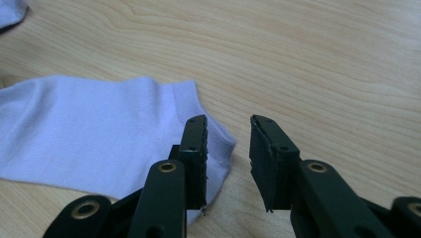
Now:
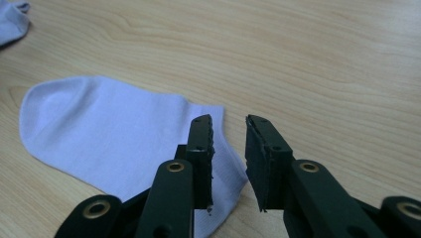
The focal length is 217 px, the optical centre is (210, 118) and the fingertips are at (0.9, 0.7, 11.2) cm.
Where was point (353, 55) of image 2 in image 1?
[380, 51]
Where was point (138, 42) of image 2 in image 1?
[142, 31]
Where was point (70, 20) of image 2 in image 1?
[71, 6]
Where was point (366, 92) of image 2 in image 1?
[395, 94]
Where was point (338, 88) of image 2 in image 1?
[362, 88]
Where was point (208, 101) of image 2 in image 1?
[216, 98]
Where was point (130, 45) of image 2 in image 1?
[134, 34]
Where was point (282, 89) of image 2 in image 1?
[300, 87]
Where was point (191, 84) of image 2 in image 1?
[198, 79]
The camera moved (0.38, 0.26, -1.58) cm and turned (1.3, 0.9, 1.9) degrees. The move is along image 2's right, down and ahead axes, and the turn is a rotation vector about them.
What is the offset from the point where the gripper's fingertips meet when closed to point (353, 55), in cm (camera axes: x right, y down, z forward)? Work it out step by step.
In image 1: (380, 51)
Lens distortion: small
With the camera's turn undone = (380, 51) rotated by (-1.3, -0.9, -1.9) degrees = (371, 52)
Disparity in x = 371 − 353 = 18 px
Pixels from centre = 371 − 210 = 161 px
Depth = (focal length × move right − pixels from centre × move ahead) / disparity = (217 × 0.38 − 161 × (-1.58)) / 18 = (82.46 − (-254.38)) / 18 = 336.84 / 18 = 18.7 cm
Right of the camera ≈ 12.6 cm
Down from the camera ≈ -5.6 cm
From the fingertips = (right, down, depth) − fingertips = (12.6, -5.6, 18.7) − (0.9, 0.7, 11.2) = (11.7, -6.3, 7.5) cm
If I closed now, would that point be between the fingertips? no
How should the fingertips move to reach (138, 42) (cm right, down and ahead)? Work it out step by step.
In image 1: (142, 31)
Lens distortion: small
With the camera's turn undone = (142, 31) rotated by (-1.3, -0.9, -1.9) degrees = (136, 39)
Disparity in y = 39 − 42 = -3 px, too small to triangulate
Depth by eye ≈ 21.8 cm
Right of the camera ≈ -7.3 cm
Down from the camera ≈ -7.8 cm
From the fingertips = (right, down, depth) − fingertips = (-7.3, -7.8, 21.8) − (0.9, 0.7, 11.2) = (-8.2, -8.5, 10.6) cm
If I closed now, would that point be between the fingertips? no
